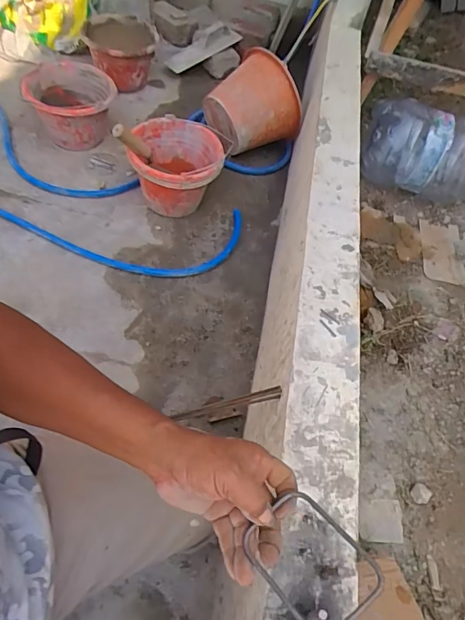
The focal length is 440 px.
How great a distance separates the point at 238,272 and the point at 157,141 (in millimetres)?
434

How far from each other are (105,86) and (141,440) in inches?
47.32

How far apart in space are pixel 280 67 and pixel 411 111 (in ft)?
1.23

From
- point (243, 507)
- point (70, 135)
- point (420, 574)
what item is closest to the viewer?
point (243, 507)

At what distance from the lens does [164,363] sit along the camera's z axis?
983 millimetres

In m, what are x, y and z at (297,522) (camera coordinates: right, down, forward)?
(0.072, 0.237, 0.490)

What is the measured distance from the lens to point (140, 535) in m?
0.59

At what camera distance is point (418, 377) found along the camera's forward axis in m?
1.01

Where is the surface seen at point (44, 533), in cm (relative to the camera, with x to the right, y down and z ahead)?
(-20.5, 24.4, 48.0)

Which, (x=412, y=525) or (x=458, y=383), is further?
(x=458, y=383)

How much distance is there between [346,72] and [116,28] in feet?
2.83

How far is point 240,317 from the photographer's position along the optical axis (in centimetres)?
107.3

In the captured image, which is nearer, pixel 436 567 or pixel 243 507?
pixel 243 507

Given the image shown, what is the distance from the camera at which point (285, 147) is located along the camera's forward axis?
4.504 feet

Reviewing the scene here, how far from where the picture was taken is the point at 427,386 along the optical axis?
1.00 meters

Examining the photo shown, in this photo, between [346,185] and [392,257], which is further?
[392,257]

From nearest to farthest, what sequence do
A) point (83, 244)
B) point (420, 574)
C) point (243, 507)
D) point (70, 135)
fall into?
point (243, 507) < point (420, 574) < point (83, 244) < point (70, 135)

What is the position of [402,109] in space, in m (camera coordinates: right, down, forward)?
(0.464, -0.550, 1.203)

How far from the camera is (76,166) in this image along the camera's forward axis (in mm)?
1277

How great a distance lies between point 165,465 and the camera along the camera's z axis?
15.48 inches

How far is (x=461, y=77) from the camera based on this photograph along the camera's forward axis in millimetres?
1261

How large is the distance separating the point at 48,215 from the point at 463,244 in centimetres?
115.2

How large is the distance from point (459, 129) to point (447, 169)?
14.4 cm
